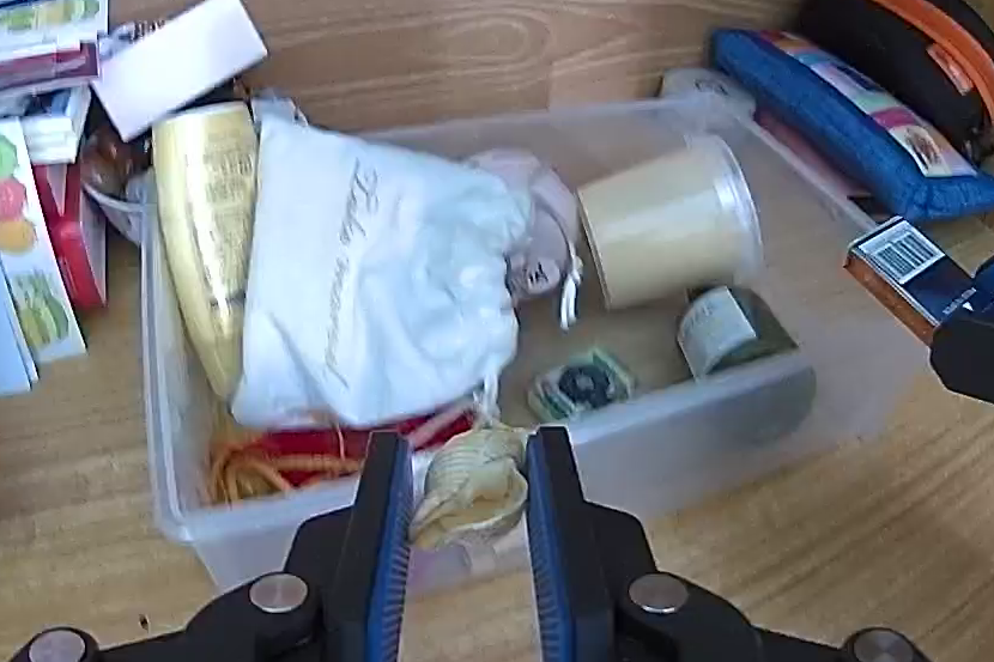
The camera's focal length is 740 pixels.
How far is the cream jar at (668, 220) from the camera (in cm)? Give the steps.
Actual size ≈ 6.8 cm
Edge pixels: (586, 240), (753, 200)
Apparent size = √((753 − 586)² + (240 − 200)²) = 172 px
Depth = focal length × actual size ÷ apparent size = 740 × 6.8 ÷ 172 = 29.3 cm
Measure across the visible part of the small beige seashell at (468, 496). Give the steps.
Actual size ≈ 2.0 cm
Edge pixels: (468, 431), (468, 540)
Apparent size = 540 − 431 = 109 px
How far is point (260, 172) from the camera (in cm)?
24.4
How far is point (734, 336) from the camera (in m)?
0.237
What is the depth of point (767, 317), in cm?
24.7
